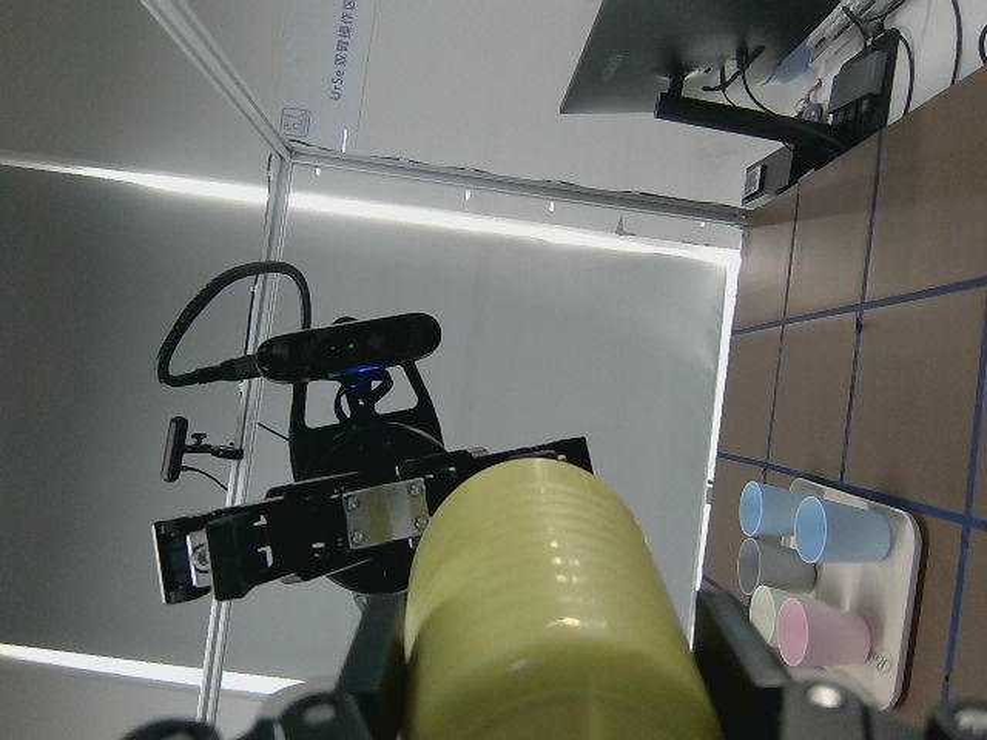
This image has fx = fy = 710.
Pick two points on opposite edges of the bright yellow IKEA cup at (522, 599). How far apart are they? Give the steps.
Real size ≈ 5.3 cm
Opposite edges: (409, 599), (668, 599)
Size in the image = 668 - 409 = 259 px
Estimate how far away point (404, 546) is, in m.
0.288
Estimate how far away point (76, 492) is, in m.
2.203
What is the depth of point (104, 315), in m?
2.191
